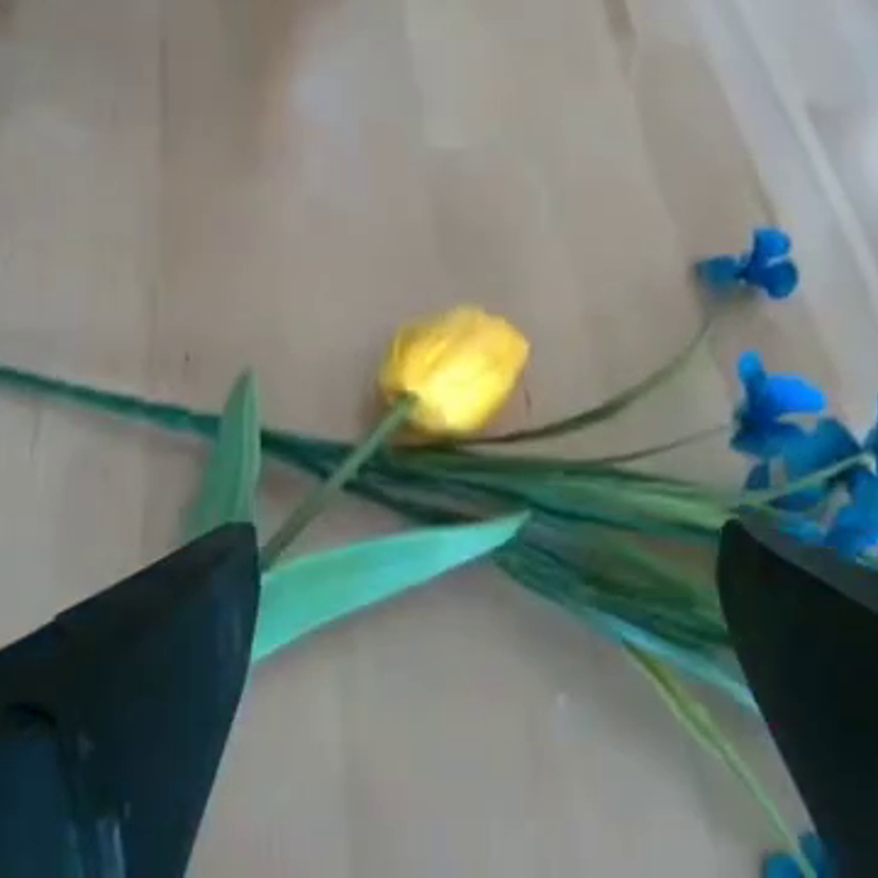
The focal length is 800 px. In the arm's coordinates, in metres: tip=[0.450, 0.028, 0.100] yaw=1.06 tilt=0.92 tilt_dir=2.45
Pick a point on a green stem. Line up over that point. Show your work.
Green stem: pixel (301, 515)
Going straight down, the gripper lands at: (358, 713)
Offset right in the picture ≈ -0.019 m
Offset up in the picture ≈ 0.041 m
Picture right, in the arm's axes = (cos(yaw), sin(yaw)) = (cos(1.06), sin(1.06)) = (0.489, 0.872)
Picture up, in the arm's axes = (-sin(yaw), cos(yaw)) = (-0.872, 0.489)
Move = offset right × picture right + offset up × picture up = -0.019 × (0.489, 0.872) + 0.041 × (-0.872, 0.489) = (-0.045, 0.003) m
New position = tip + move = (0.450, 0.028) + (-0.045, 0.003) = (0.405, 0.031) m
Distance to move = √((-0.045)² + 0.003²) = 0.045 m
Lined up already (within 0.02 m)? 0.045 ≥ 0.02, so no
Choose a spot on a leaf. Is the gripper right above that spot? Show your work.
Leaf: pixel (323, 586)
Going straight down, the gripper lands at: (358, 713)
Offset right in the picture ≈ -0.013 m
Offset up in the picture ≈ 0.021 m
Picture right, in the arm's axes = (cos(yaw), sin(yaw)) = (cos(1.06), sin(1.06)) = (0.489, 0.872)
Picture up, in the arm's axes = (-sin(yaw), cos(yaw)) = (-0.872, 0.489)
Move = offset right × picture right + offset up × picture up = -0.013 × (0.489, 0.872) + 0.021 × (-0.872, 0.489) = (-0.025, -0.001) m
New position = tip + move = (0.450, 0.028) + (-0.025, -0.001) = (0.425, 0.027) m
Distance to move = √((-0.025)² + (-0.001)²) = 0.025 m
Lined up (within 0.02 m)? 0.025 ≥ 0.02, so no
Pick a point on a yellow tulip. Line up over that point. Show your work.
Yellow tulip: pixel (459, 354)
Going straight down, the gripper lands at: (358, 713)
Offset right in the picture ≈ 0.019 m
Offset up in the picture ≈ 0.085 m
Picture right, in the arm's axes = (cos(yaw), sin(yaw)) = (cos(1.06), sin(1.06)) = (0.489, 0.872)
Picture up, in the arm's axes = (-sin(yaw), cos(yaw)) = (-0.872, 0.489)
Move = offset right × picture right + offset up × picture up = 0.019 × (0.489, 0.872) + 0.085 × (-0.872, 0.489) = (-0.065, 0.058) m
New position = tip + move = (0.450, 0.028) + (-0.065, 0.058) = (0.385, 0.086) m
Distance to move = √((-0.065)² + 0.058²) = 0.087 m
Lined up already (within 0.02 m)? 0.087 ≥ 0.02, so no
